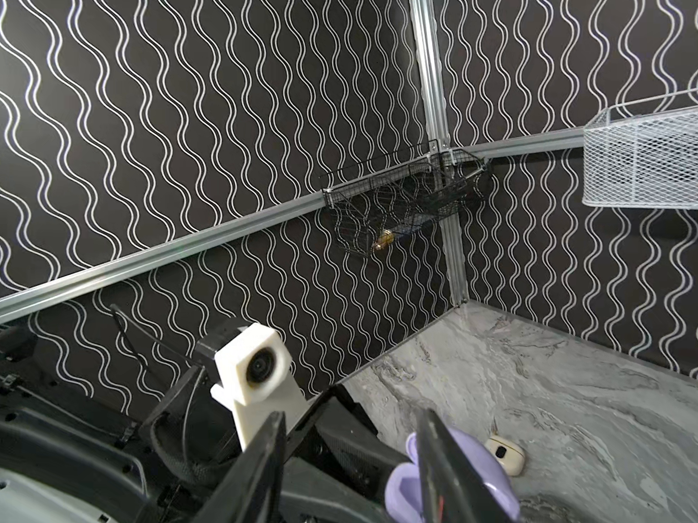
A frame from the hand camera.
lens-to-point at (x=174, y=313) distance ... 55.6 centimetres
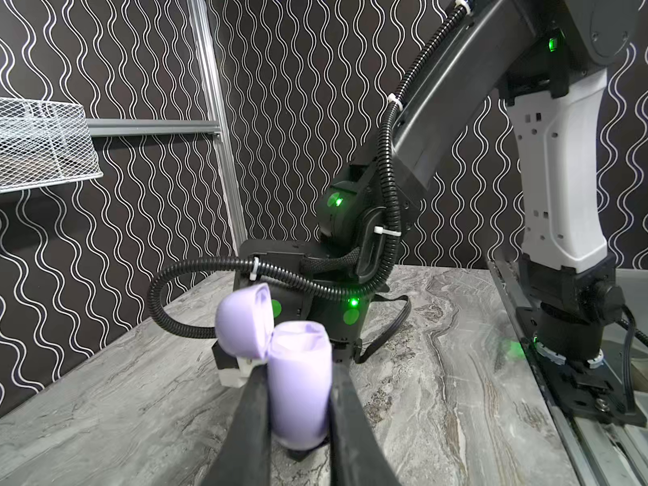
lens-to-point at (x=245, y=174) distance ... 86.5 centimetres
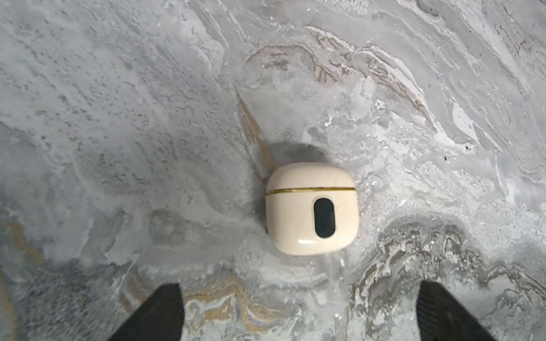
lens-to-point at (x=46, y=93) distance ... 15.9 centimetres
